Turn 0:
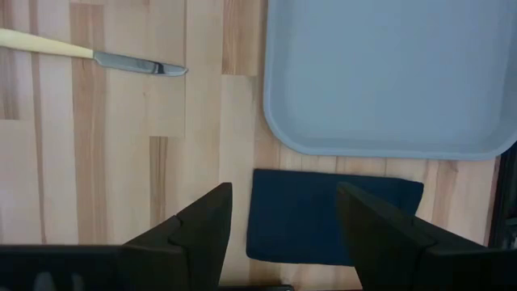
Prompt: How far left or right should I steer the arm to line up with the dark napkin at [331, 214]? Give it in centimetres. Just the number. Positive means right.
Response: 8.6

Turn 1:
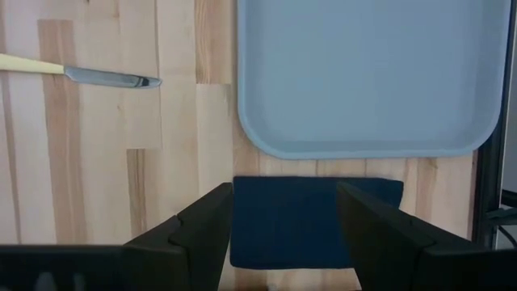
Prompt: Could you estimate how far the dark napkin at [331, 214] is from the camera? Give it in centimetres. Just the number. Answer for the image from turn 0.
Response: 35.0

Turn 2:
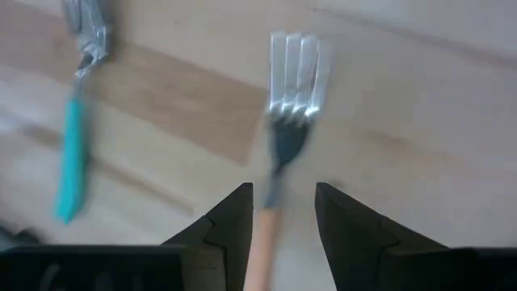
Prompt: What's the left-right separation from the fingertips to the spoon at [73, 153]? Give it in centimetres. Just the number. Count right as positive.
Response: -14.9

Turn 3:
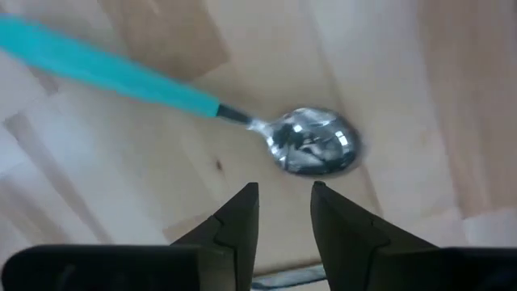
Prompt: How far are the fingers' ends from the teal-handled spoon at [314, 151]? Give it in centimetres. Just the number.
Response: 4.4

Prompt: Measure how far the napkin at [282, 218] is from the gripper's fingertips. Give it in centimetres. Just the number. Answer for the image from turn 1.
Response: 24.8

